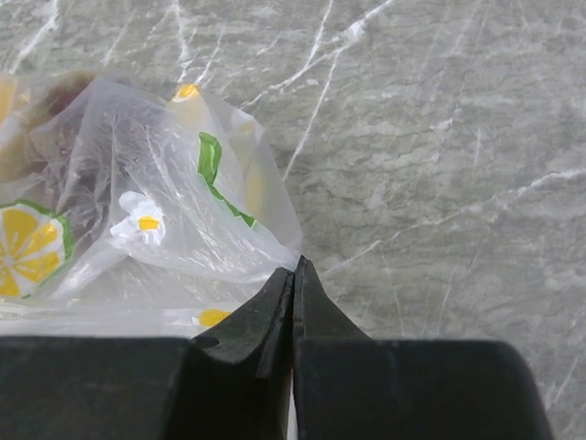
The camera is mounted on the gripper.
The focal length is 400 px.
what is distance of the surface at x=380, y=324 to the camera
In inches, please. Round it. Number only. 11
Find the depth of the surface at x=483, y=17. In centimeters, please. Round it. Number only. 30
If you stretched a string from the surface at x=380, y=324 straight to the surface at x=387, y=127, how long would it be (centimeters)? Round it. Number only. 14
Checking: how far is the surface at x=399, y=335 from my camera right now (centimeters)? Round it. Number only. 27
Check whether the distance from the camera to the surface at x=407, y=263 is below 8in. no
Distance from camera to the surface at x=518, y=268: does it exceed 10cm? yes
